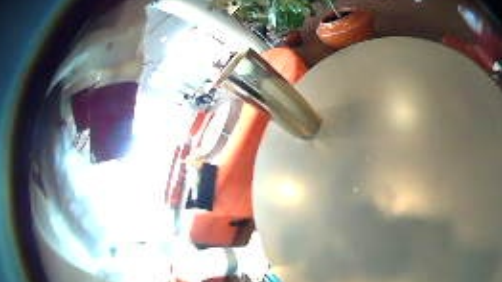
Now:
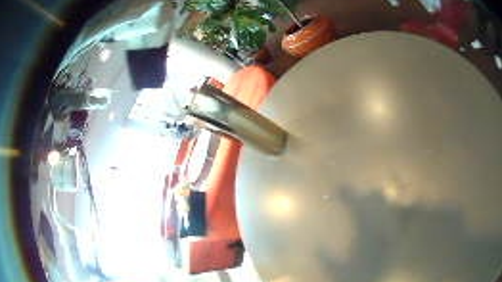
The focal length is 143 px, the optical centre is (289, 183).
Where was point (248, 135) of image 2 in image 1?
[282, 112]
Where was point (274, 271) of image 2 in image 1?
[284, 258]
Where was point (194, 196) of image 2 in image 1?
[205, 169]
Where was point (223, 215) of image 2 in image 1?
[232, 192]
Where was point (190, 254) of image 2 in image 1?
[193, 226]
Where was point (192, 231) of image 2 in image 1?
[199, 203]
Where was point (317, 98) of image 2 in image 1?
[357, 90]
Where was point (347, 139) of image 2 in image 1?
[385, 137]
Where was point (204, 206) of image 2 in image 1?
[214, 180]
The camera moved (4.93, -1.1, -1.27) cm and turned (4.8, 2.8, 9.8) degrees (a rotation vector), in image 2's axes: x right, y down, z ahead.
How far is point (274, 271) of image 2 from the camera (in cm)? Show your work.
Same point in image 1: (284, 258)
Lens distortion: too large to triangulate
Depth ≈ 36.2 cm
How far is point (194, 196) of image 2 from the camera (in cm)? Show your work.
Same point in image 1: (205, 169)
Lens distortion: too large to triangulate
Depth ≈ 99.3 cm
